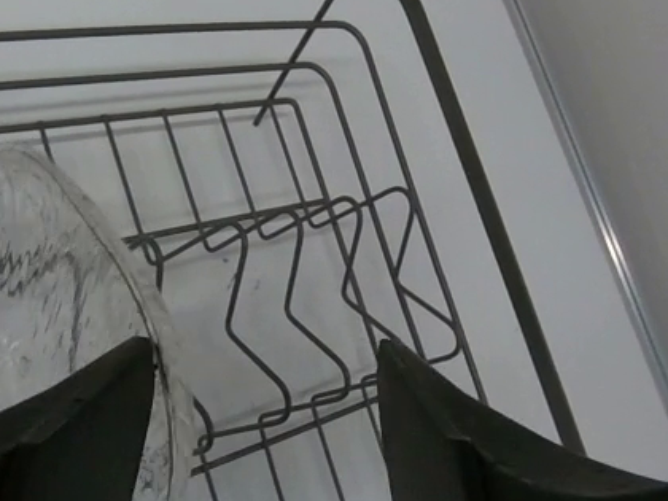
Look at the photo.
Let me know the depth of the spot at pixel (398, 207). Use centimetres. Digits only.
39.4
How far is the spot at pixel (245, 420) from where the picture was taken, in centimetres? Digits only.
30.3
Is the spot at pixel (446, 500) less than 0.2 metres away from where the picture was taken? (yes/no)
yes
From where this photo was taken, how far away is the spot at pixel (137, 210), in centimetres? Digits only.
30.7
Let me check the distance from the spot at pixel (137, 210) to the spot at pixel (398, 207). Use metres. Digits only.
0.163
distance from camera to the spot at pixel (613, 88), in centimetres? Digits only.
52.8
